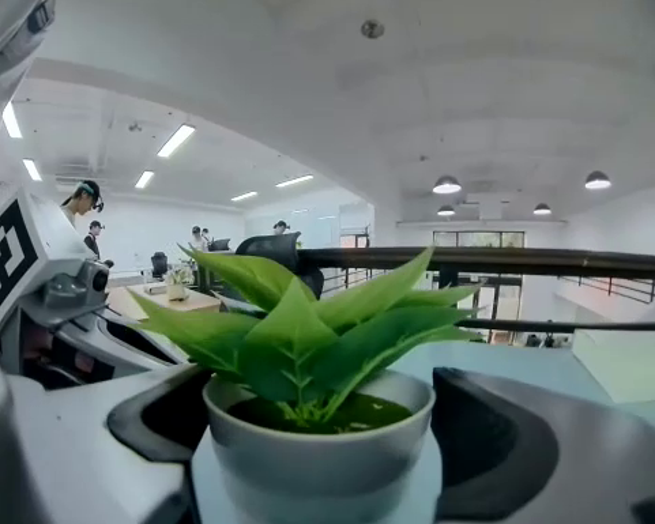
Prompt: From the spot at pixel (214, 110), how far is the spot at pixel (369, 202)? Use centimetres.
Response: 406.6 cm

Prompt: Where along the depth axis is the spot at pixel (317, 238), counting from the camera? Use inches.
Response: 246.3 in

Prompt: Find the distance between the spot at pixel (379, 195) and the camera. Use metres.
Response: 5.045 m

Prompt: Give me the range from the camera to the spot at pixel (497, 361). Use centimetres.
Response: 38.1 cm

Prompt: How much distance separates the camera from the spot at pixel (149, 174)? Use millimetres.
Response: 3587 mm

